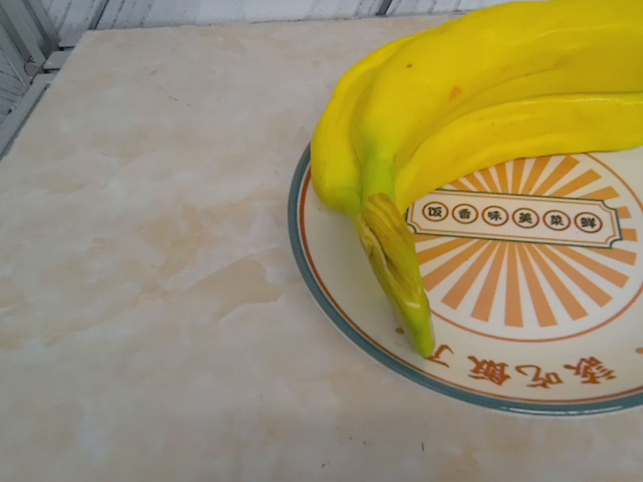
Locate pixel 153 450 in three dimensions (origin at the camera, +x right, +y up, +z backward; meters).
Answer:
(-0.059, -0.071, -0.178)

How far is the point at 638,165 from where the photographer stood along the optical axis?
22.6cm

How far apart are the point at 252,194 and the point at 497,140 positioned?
0.403ft

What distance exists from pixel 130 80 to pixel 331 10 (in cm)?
16.3

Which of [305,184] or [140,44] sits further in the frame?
[140,44]

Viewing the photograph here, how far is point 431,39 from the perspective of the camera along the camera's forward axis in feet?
0.662

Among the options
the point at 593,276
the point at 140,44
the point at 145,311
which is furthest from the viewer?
the point at 140,44

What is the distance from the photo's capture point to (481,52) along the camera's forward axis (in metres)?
0.199

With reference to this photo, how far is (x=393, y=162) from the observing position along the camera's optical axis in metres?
0.185

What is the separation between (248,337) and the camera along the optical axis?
20.2 cm

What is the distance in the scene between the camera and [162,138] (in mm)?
291

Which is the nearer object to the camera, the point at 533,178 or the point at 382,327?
the point at 382,327

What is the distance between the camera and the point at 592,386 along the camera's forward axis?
0.157m

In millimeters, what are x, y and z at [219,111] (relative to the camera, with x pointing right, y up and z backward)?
(-58, 71, -302)

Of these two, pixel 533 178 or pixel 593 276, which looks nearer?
pixel 593 276

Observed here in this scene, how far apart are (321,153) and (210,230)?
0.069 m

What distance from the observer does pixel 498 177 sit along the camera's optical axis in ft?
0.773

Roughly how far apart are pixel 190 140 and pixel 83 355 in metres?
0.128

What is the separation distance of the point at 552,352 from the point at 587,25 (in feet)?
0.410

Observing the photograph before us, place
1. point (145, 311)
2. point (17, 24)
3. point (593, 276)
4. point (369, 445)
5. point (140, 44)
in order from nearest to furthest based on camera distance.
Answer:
1. point (369, 445)
2. point (593, 276)
3. point (145, 311)
4. point (140, 44)
5. point (17, 24)

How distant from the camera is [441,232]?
0.218 m

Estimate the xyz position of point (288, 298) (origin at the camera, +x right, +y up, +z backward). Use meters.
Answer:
(-0.013, -0.024, -0.212)

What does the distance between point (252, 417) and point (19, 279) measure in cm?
13.2
